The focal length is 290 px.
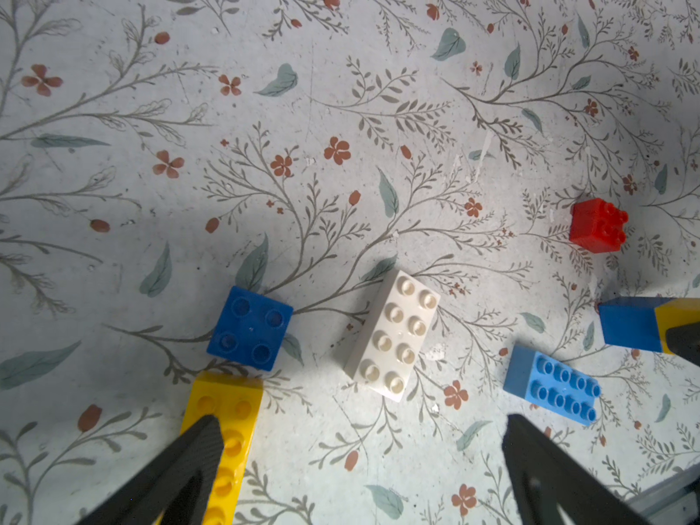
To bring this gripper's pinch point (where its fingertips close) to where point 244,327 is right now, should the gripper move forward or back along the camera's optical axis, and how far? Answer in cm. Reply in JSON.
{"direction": "forward", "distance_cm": 5.0}

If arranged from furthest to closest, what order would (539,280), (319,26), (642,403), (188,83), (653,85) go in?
1. (653,85)
2. (642,403)
3. (539,280)
4. (319,26)
5. (188,83)

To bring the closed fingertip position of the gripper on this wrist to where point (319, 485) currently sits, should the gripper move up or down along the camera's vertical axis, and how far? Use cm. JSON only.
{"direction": "down", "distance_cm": 6.8}

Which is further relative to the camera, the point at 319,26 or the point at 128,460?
the point at 319,26

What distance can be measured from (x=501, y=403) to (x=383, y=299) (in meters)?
0.120

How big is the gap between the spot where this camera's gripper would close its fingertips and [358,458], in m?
0.099

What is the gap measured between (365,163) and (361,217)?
0.033m

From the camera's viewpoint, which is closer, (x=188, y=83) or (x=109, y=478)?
(x=109, y=478)

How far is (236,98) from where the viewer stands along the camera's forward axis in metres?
0.169

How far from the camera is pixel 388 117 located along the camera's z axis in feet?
0.645

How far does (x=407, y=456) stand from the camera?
0.183 meters

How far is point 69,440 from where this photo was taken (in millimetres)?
138

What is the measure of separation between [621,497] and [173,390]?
344 millimetres

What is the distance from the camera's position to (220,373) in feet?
0.516

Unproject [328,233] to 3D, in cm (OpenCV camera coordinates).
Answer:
(-1.3, -1.7, 18.0)

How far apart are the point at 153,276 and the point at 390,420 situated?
15.4 cm

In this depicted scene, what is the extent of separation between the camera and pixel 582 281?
23.8 centimetres

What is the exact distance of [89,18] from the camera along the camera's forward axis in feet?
0.499

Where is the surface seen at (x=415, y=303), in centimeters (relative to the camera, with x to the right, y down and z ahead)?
(3.9, 2.3, 17.2)

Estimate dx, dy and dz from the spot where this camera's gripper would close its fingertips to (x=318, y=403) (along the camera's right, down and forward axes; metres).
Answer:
(-0.021, 0.026, 0.076)

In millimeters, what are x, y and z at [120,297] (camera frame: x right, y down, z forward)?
(-112, 16, 147)

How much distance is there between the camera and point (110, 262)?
14.7 centimetres

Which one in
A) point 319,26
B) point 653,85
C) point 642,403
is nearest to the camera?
point 319,26

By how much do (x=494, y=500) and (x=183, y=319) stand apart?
0.229m

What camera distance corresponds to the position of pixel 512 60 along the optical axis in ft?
0.761

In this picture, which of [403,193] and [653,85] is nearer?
[403,193]

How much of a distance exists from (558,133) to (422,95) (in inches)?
5.13
